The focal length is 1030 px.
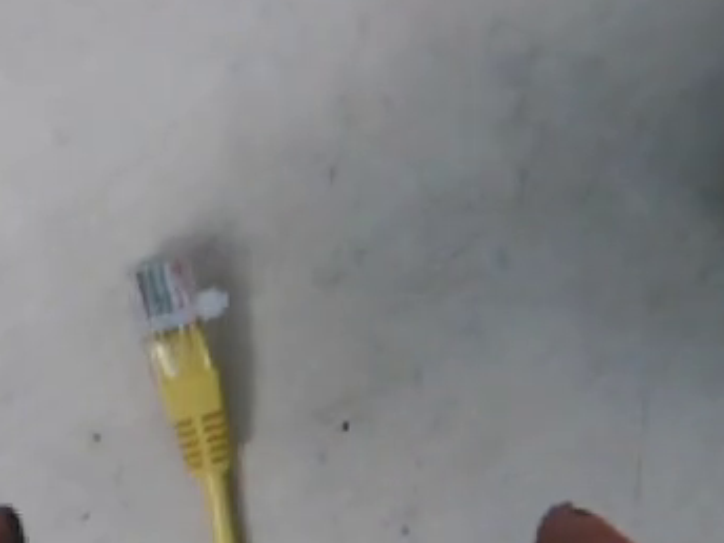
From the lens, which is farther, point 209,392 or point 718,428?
point 718,428

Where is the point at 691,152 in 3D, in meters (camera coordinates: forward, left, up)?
(0.219, -0.066, 0.024)

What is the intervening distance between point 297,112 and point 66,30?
0.151 ft

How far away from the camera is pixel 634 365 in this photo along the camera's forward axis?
0.703ft

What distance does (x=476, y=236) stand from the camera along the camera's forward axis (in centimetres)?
20.8

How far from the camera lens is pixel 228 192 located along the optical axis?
0.20 m

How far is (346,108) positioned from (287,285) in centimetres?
3.6

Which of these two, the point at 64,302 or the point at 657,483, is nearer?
the point at 64,302

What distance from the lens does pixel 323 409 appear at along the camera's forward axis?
0.20m

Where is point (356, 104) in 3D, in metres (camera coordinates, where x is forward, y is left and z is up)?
(0.203, 0.001, 0.033)

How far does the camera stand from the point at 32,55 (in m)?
0.19

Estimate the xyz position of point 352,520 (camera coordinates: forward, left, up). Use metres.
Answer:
(0.200, 0.002, -0.048)

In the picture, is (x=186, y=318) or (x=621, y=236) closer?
(x=186, y=318)

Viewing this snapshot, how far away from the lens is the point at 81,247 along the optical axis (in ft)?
0.62

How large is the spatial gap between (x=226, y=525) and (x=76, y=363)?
4.1 centimetres

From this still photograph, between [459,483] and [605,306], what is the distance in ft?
0.15

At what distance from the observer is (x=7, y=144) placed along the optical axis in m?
0.19

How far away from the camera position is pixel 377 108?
0.670 feet

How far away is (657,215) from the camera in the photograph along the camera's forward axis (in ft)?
0.71
